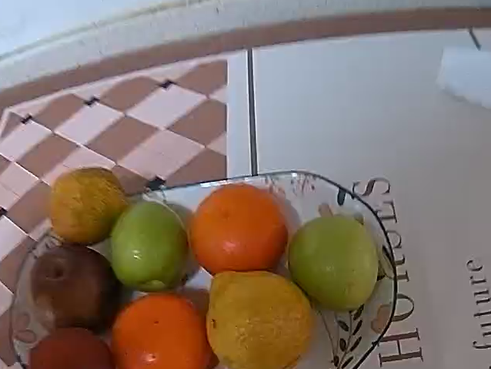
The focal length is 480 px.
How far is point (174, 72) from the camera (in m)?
0.442
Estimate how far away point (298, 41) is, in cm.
44.0
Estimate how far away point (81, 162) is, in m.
0.404
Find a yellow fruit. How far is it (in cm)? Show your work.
Position in the image: (260, 320)
Edge pixels: (207, 318), (312, 330)
Size in pixels = sqrt((312 - 207)^2 + (330 - 318)^2) = 106 px
Actual size: about 5.8 cm
Depth = focal length * actual size / size in pixels = 480 * 5.8 / 106 = 26.3 cm
